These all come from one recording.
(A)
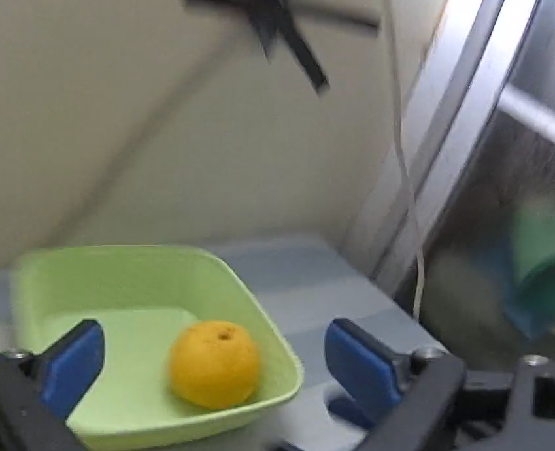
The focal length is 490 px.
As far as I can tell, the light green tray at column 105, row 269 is 36.5 centimetres from the camera.
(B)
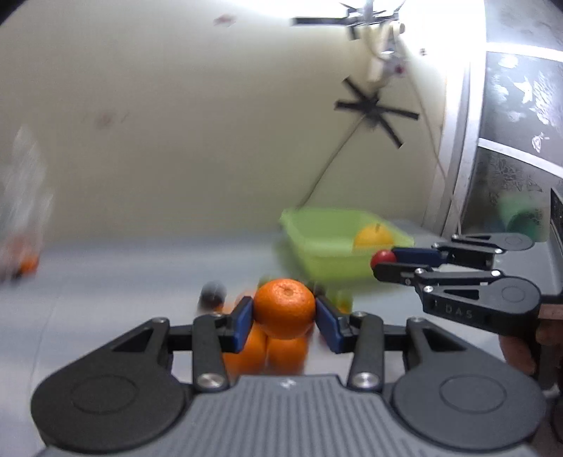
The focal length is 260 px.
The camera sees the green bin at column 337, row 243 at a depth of 46.1 centimetres.
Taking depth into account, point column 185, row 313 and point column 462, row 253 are 28.0 centimetres apart.
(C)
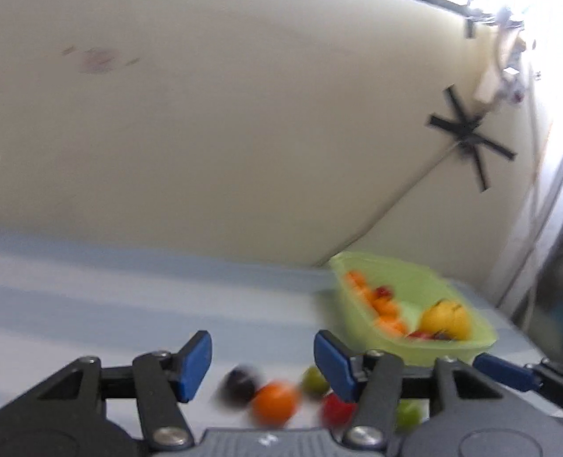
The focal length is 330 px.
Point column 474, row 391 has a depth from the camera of 7.0 centimetres.
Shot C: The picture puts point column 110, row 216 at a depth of 34.5 centimetres.
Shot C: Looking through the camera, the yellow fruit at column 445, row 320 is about 30.4 centimetres away.
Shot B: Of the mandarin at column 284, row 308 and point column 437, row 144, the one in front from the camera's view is the mandarin at column 284, row 308.
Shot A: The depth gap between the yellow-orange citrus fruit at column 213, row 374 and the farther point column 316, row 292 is 20.2 centimetres.
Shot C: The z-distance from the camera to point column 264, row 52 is 31.5 centimetres.
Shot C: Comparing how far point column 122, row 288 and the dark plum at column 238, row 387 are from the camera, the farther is point column 122, row 288.
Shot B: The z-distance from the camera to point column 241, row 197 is 45.5 centimetres.
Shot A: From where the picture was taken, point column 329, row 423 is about 35.1 centimetres away.
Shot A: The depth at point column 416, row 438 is 7.1 centimetres.
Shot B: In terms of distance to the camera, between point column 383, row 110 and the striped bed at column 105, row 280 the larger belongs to point column 383, row 110.
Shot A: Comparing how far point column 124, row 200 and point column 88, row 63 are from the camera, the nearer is point column 88, row 63.
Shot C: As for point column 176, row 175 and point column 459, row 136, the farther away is point column 459, row 136.
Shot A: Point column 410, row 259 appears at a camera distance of 64.9 centimetres.
